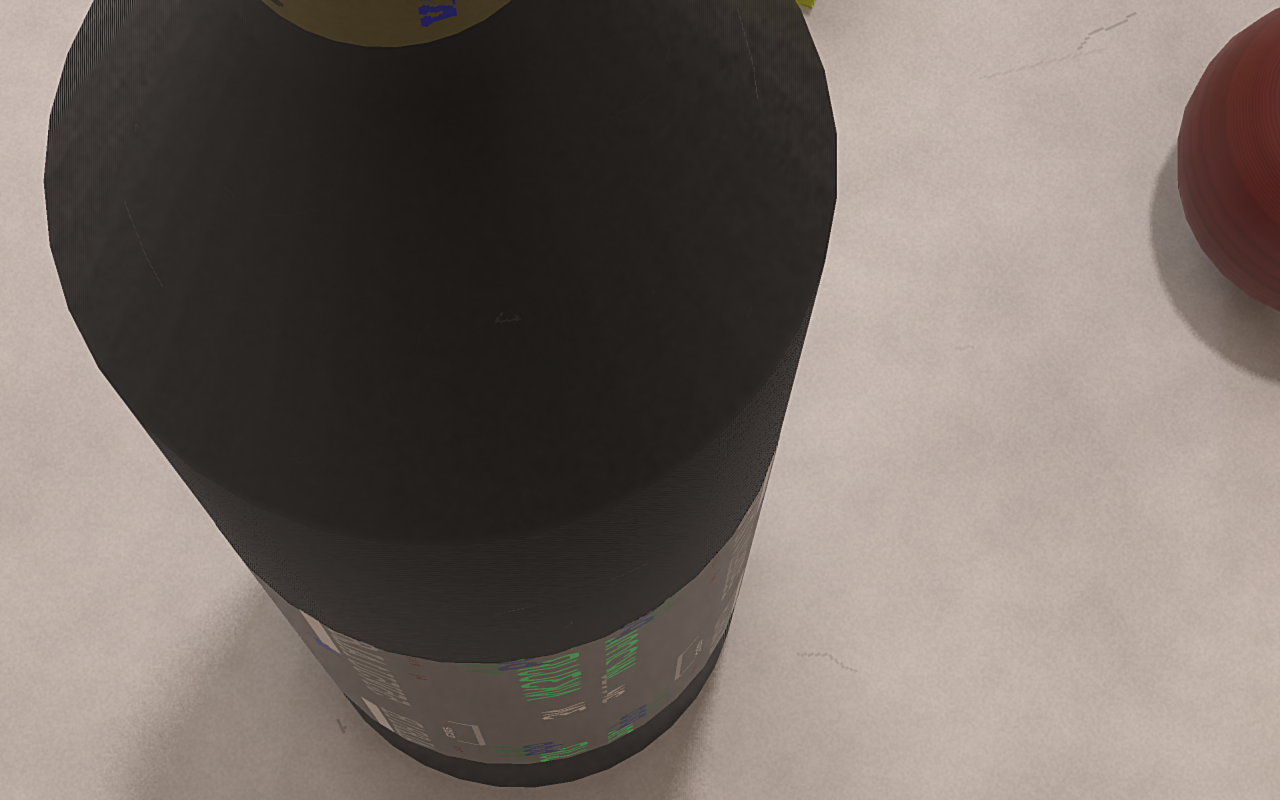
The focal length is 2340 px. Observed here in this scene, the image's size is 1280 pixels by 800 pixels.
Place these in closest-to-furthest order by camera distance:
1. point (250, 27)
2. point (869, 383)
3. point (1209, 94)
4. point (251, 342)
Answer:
point (250, 27) → point (251, 342) → point (1209, 94) → point (869, 383)

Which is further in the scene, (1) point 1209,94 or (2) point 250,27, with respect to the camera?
(1) point 1209,94

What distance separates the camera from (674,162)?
0.748 feet

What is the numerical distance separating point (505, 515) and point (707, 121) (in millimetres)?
47

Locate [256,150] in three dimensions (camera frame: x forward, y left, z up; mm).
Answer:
(214, 35, 23)

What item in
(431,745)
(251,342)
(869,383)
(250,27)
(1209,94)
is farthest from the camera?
(869,383)

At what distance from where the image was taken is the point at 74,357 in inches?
19.51

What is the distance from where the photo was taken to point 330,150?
0.689ft

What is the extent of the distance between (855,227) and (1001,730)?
11.2 centimetres

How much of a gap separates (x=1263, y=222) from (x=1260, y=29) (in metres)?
0.040

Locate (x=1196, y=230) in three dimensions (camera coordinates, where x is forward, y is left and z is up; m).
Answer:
(0.476, -0.113, 0.034)

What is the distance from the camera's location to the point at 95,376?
0.495m

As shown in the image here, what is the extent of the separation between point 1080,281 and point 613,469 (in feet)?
0.906

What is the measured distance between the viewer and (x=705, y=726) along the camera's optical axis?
476 mm

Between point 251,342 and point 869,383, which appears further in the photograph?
point 869,383

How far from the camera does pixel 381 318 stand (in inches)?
8.82

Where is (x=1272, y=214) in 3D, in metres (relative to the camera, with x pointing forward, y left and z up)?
(0.452, -0.122, 0.036)

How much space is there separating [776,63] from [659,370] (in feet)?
0.118

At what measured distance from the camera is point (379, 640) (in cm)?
31.6

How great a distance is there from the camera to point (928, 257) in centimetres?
50.3

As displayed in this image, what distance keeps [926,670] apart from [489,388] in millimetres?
264

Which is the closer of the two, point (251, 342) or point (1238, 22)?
point (251, 342)

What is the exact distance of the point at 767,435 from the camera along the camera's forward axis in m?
0.293
